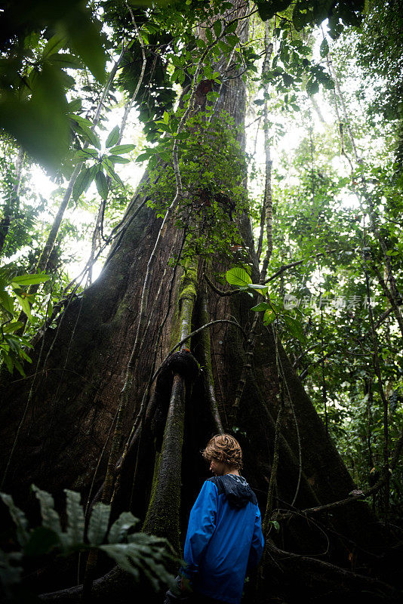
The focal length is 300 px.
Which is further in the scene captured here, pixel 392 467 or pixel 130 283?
pixel 130 283

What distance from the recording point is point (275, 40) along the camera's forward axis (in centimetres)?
262

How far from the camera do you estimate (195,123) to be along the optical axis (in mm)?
3043

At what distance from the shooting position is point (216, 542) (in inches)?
62.9

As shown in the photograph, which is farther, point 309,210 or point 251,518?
point 309,210

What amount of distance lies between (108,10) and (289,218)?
5143 mm

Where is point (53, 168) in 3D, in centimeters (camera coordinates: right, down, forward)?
(-24, -21, 48)

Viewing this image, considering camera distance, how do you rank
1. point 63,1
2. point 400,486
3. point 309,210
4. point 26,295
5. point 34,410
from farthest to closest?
1. point 309,210
2. point 400,486
3. point 34,410
4. point 26,295
5. point 63,1

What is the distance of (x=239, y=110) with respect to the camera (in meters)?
5.48

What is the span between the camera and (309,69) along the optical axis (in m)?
2.49

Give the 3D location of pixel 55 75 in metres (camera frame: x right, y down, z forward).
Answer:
(-0.24, -0.38, 0.49)

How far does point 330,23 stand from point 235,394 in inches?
110

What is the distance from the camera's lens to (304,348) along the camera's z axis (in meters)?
4.14

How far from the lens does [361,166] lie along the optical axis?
13.5 ft

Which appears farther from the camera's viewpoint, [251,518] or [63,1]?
[251,518]

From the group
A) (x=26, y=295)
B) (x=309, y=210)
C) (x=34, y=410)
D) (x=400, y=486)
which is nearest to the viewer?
(x=26, y=295)

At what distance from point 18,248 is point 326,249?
22.6 feet

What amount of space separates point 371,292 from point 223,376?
3.02m

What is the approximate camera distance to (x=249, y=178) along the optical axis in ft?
18.1

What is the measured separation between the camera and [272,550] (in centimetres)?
200

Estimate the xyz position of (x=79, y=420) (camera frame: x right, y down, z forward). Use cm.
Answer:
(-103, 100, 251)

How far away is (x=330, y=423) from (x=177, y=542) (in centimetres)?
412

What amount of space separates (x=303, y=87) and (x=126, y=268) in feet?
24.9
